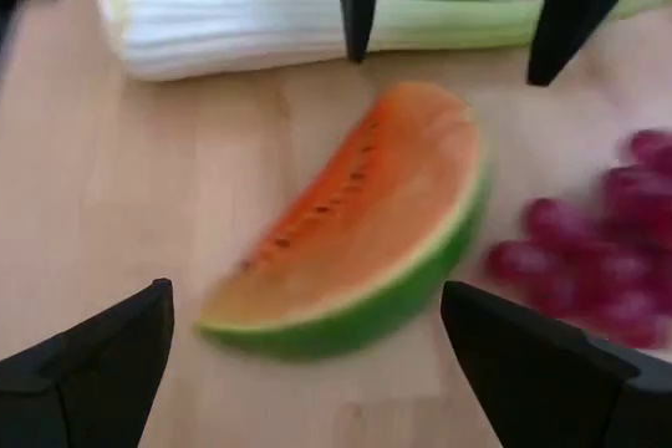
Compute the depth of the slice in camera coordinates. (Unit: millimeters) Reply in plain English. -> In this image, the depth of the slice is roughly 136 mm.
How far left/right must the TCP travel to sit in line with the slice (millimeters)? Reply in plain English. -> Taken left-right from the claw, the slice is located 18 mm to the right.
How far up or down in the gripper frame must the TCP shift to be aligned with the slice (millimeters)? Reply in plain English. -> From the hand camera's perspective, the slice is offset from the gripper centerline by 5 mm up.
